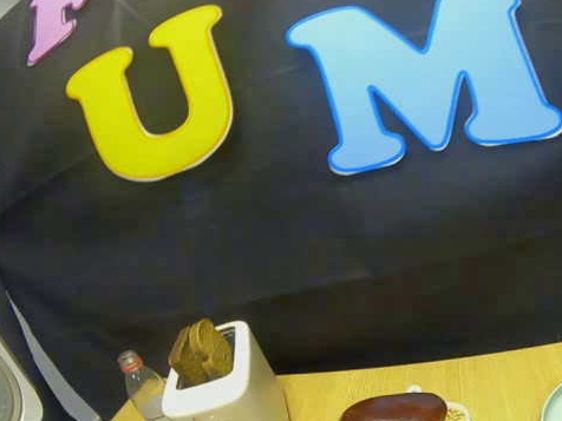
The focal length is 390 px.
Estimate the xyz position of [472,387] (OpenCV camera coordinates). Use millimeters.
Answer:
(270, 278, 430)

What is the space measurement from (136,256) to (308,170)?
1.250ft

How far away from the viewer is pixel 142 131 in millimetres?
635

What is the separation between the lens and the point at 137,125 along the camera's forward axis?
0.636 metres

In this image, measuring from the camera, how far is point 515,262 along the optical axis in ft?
1.621

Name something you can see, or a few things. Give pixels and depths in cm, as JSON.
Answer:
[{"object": "white toaster", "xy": [228, 409], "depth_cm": 36.8}, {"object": "small bottle", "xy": [145, 394], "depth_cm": 42.6}]

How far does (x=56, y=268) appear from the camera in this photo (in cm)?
71.6

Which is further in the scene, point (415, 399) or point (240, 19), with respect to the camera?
point (240, 19)

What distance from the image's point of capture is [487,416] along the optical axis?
36.2 centimetres

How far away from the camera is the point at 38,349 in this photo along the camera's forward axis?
743 mm

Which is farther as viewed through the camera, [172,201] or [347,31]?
[172,201]

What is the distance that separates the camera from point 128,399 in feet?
2.482

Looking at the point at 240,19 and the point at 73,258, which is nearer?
the point at 240,19

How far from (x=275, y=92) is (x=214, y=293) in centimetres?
40.3

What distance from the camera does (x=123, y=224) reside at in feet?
2.266

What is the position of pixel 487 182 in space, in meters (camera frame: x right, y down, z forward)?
(0.291, -0.059, 0.490)

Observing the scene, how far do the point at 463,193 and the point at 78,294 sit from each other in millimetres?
769

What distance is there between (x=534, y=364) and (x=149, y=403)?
56.4cm
